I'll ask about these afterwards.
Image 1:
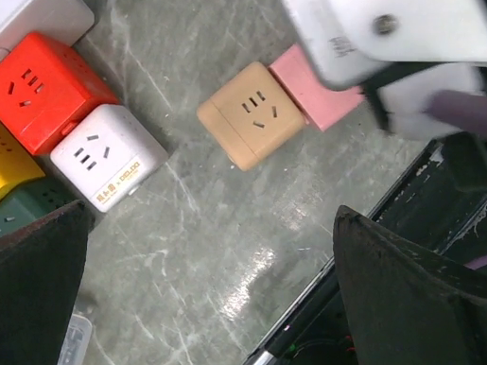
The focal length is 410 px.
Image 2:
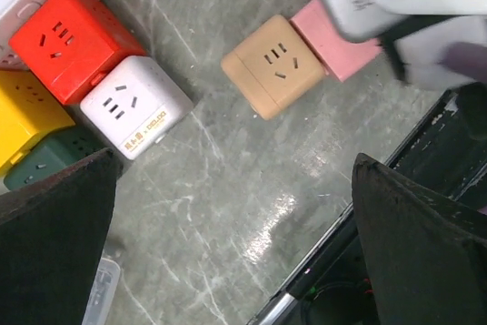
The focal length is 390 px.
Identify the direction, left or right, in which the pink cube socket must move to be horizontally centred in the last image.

left

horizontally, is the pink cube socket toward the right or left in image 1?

right

